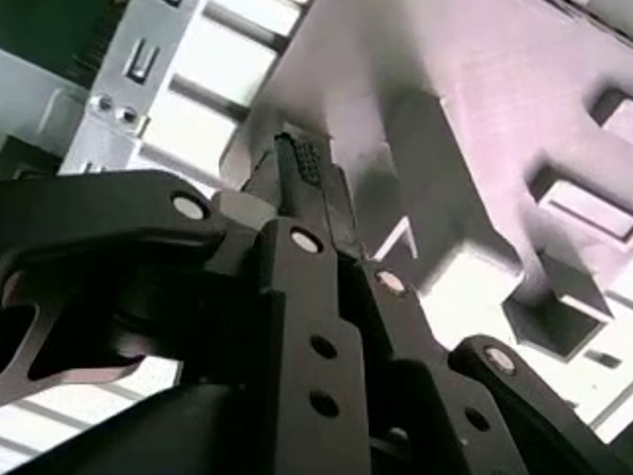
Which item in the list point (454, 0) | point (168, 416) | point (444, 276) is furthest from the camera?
point (454, 0)

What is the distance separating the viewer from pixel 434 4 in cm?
35.3

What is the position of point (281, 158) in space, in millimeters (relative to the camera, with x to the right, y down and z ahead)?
(-8, -16, 163)

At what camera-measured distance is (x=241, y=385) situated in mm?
100

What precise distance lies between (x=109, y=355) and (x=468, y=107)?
29.8 centimetres

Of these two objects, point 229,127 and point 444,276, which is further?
point 229,127

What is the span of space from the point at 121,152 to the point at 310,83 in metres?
0.18

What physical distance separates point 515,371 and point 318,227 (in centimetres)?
4.1

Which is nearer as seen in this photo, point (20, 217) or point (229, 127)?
point (20, 217)

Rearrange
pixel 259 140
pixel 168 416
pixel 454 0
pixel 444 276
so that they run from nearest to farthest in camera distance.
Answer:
pixel 168 416 → pixel 444 276 → pixel 454 0 → pixel 259 140

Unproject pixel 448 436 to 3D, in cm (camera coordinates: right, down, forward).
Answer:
(1.5, 2.4, 9.5)

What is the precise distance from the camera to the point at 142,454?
78 mm

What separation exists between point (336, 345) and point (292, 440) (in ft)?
0.07

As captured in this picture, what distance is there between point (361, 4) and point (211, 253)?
0.853 feet

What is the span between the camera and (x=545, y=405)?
11.9 cm

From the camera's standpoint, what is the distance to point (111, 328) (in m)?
0.11

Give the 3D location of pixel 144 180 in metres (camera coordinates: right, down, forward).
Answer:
(-0.027, -0.009, 0.119)

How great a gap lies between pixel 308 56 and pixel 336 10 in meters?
0.02

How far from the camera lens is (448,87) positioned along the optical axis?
0.37 meters

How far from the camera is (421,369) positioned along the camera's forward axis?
0.11 m

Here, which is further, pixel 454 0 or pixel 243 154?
pixel 243 154

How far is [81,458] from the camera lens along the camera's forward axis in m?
0.07

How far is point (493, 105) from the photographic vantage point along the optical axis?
1.244 feet
